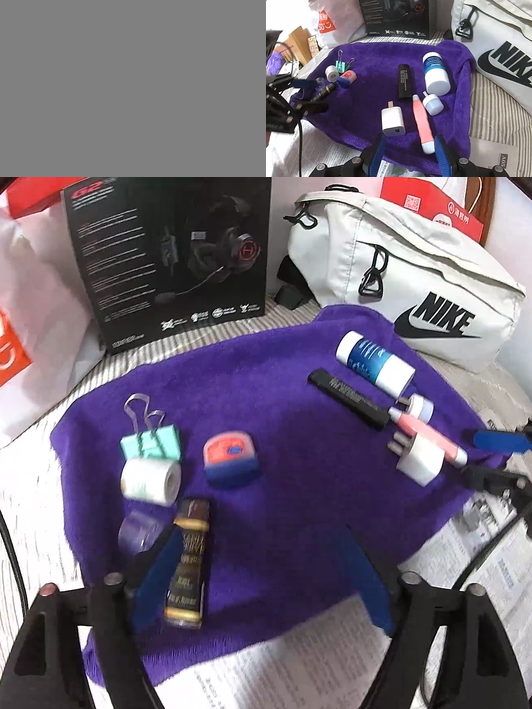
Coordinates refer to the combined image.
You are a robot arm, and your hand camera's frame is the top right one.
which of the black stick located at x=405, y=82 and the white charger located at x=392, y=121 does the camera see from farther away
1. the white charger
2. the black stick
2.
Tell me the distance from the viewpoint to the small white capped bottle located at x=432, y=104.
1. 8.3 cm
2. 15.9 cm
2.
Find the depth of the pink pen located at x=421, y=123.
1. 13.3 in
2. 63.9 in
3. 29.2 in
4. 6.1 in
4.
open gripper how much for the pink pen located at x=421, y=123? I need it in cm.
1.6 cm
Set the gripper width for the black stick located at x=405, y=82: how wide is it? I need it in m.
0.021 m
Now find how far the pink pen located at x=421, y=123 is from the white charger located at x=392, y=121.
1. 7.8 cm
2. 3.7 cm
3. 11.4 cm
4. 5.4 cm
2.
